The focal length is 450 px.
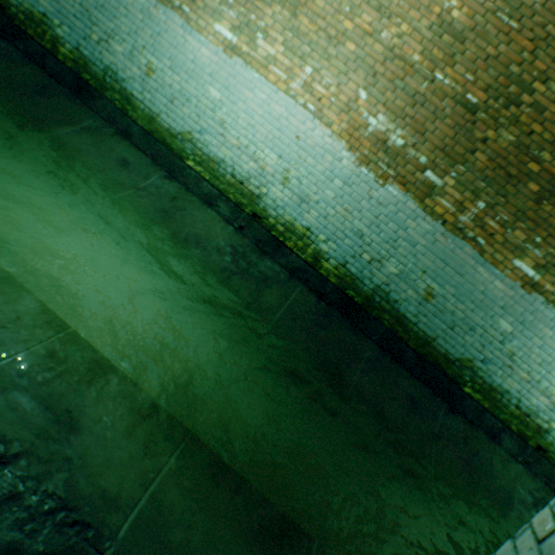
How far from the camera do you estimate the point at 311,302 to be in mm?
6228

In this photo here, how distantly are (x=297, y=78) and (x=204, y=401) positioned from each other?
406cm

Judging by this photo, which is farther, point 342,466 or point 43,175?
point 43,175

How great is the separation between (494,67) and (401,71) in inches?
41.9

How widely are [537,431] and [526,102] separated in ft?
14.3

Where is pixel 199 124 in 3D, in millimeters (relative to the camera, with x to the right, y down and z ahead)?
(-1097, -2183, 6251)

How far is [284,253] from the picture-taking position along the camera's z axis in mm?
6356

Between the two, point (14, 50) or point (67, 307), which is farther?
point (14, 50)

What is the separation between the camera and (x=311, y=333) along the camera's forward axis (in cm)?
596

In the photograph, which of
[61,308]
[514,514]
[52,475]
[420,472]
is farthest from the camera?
[514,514]

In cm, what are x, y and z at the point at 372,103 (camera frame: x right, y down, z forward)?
(121, -223, 547)

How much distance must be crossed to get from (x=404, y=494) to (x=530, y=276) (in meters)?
3.00

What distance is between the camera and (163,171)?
20.9ft

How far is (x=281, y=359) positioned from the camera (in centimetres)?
530

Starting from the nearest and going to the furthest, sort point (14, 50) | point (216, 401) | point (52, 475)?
point (52, 475) → point (216, 401) → point (14, 50)

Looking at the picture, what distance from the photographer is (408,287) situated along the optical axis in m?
6.12

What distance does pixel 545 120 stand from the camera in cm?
468

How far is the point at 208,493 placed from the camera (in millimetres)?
3434

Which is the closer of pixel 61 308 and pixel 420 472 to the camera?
pixel 61 308

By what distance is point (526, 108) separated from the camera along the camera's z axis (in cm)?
470

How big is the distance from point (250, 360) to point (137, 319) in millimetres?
1320

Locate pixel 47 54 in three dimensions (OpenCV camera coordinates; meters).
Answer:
(-3.38, -3.30, 6.46)

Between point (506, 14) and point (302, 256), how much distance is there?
149 inches
